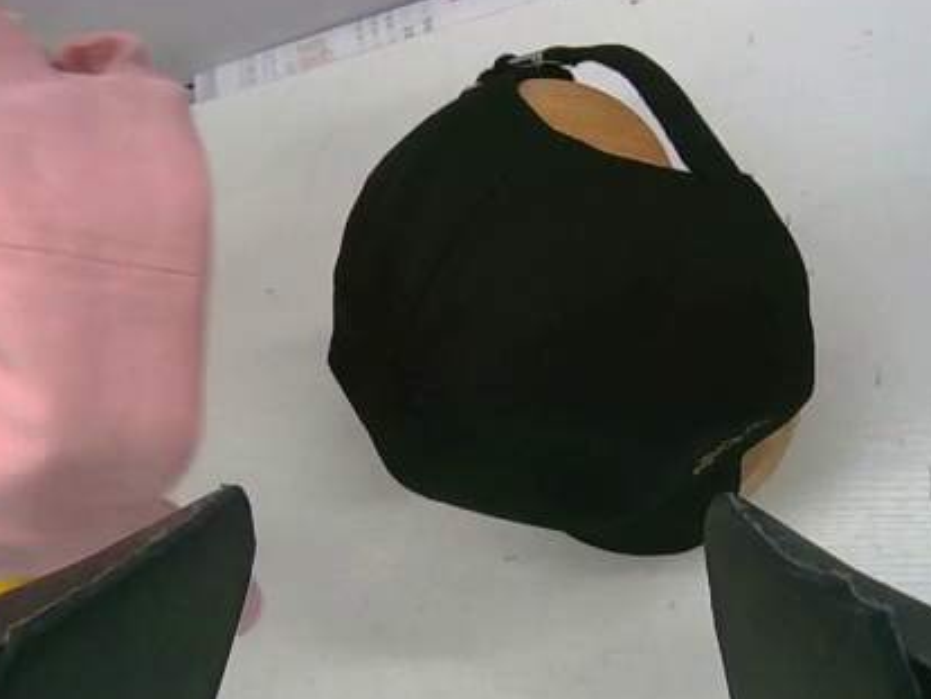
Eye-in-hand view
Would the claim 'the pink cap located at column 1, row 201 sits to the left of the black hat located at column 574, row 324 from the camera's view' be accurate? Yes
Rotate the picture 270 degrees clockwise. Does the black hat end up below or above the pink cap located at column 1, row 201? Above
